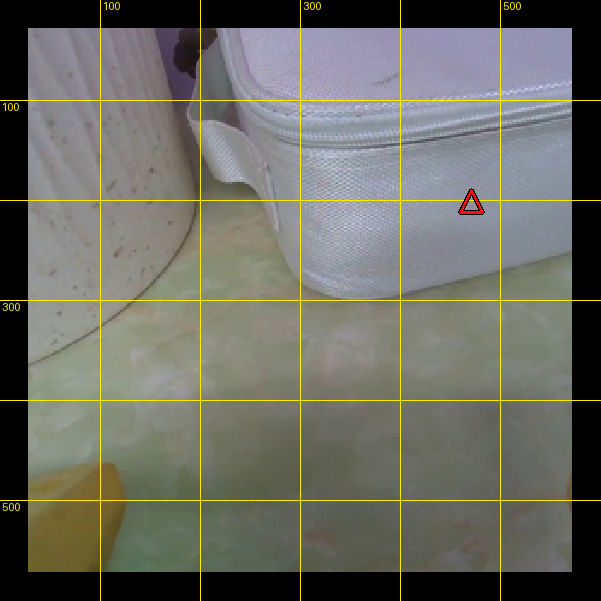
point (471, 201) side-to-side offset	5.2 cm right
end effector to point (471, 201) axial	10.9 cm
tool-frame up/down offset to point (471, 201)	3.5 cm up
